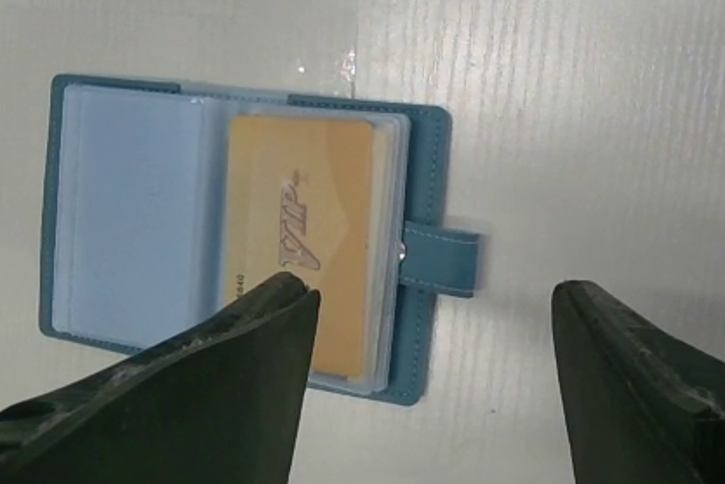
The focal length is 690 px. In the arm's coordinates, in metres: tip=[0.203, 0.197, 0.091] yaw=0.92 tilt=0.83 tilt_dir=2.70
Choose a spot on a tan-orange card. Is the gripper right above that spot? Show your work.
Tan-orange card: pixel (298, 171)
Spot straight below the gripper: (490, 249)
Offset right in the picture ≈ -0.065 m
Offset up in the picture ≈ 0.026 m
Picture right, in the arm's axes = (cos(yaw), sin(yaw)) = (cos(0.92), sin(0.92)) = (0.606, 0.796)
Picture up, in the arm's axes = (-sin(yaw), cos(yaw)) = (-0.796, 0.606)
Move = offset right × picture right + offset up × picture up = -0.065 × (0.606, 0.796) + 0.026 × (-0.796, 0.606) = (-0.060, -0.036) m
Goal = tip + move = (0.203, 0.197) + (-0.060, -0.036) = (0.143, 0.161) m
Length of the move = √((-0.060)² + (-0.036)²) = 0.070 m
Lined up (within 0.02 m)? 0.070 ≥ 0.02, so no
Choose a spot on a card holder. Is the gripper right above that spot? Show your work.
Card holder: pixel (136, 157)
Spot straight below the gripper: (490, 249)
Offset right in the picture ≈ -0.130 m
Offset up in the picture ≈ 0.030 m
Picture right, in the arm's axes = (cos(yaw), sin(yaw)) = (cos(0.92), sin(0.92)) = (0.606, 0.796)
Picture up, in the arm's axes = (-sin(yaw), cos(yaw)) = (-0.796, 0.606)
Move = offset right × picture right + offset up × picture up = -0.130 × (0.606, 0.796) + 0.030 × (-0.796, 0.606) = (-0.103, -0.085) m
Goal = tip + move = (0.203, 0.197) + (-0.103, -0.085) = (0.100, 0.112) m
Length of the move = √((-0.103)² + (-0.085)²) = 0.134 m
Lined up (within 0.02 m)? 0.134 ≥ 0.02, so no
